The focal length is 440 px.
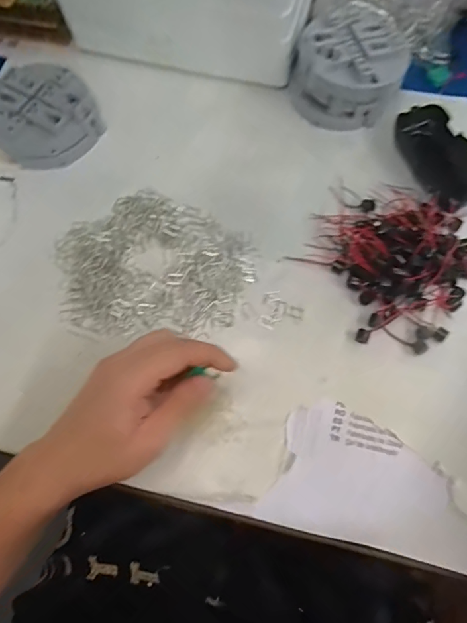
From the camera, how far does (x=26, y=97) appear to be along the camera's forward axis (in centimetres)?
44.5

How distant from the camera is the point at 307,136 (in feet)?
1.505

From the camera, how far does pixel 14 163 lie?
0.451 metres

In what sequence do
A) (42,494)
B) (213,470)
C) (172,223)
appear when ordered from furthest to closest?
(172,223) > (213,470) > (42,494)

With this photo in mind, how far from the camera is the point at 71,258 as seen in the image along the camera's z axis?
16.35 inches

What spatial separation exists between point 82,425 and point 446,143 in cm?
40.6

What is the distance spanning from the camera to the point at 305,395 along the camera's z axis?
35.3 centimetres

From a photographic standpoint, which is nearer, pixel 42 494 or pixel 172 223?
pixel 42 494

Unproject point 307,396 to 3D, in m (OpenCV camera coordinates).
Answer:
(0.061, 0.071, 0.353)

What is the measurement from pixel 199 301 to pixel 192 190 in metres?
0.118

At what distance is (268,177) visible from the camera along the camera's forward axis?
0.435 metres

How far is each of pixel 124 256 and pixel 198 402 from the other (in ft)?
0.550

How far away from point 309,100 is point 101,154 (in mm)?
215

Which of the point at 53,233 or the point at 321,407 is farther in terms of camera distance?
the point at 53,233

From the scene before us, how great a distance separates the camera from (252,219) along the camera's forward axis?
1.387ft

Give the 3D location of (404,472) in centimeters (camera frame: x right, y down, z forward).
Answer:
(13.3, 12.5, 32.4)

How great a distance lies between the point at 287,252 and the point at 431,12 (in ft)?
1.039

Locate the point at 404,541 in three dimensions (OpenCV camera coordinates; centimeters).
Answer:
(12.8, 17.2, 30.7)

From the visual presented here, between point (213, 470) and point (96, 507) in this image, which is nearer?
point (213, 470)

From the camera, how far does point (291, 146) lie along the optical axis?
0.448m

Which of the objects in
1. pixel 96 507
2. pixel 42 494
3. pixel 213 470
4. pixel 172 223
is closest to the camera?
pixel 42 494

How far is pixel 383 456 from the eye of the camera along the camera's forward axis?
33.1cm

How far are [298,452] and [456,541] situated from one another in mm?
131
